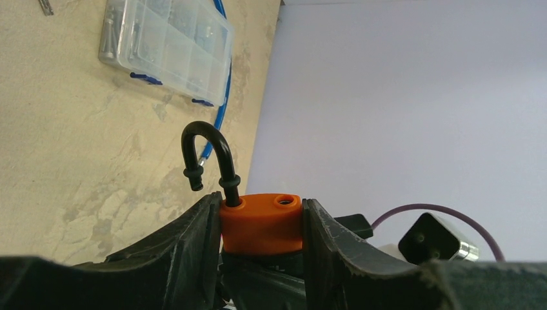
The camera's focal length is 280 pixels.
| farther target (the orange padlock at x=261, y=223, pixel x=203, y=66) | pixel x=203, y=66 |
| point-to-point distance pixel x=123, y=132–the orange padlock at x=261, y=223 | 277 mm |
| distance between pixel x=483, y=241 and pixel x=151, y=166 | 668 mm |
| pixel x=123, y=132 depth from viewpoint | 334 mm |
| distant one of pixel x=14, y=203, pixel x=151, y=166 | pixel x=151, y=166 |
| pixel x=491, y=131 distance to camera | 617 mm |
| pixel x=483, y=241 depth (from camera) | 585 mm |
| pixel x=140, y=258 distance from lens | 68 mm |
